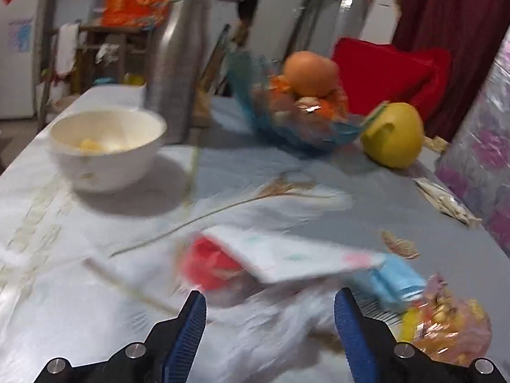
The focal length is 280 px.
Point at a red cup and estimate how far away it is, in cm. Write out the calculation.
Position in the image: (207, 268)
Opposite edges: (186, 249), (228, 286)
Size in the image = √((228 − 186)² + (286 − 249)²) = 56 px
Actual size ≈ 3.7 cm
Distance = focal length × actual size / size in the image = 280 × 3.7 / 56 = 18.5 cm
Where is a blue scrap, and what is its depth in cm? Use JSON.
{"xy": [390, 284], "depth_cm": 21.7}
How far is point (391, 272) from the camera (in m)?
0.22
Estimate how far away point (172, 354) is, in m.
0.07
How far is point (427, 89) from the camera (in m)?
0.72
